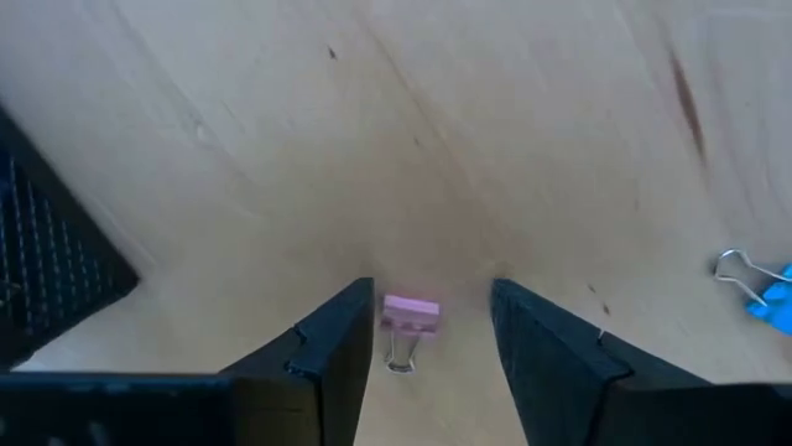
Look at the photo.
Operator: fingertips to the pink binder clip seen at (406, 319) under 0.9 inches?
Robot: Yes
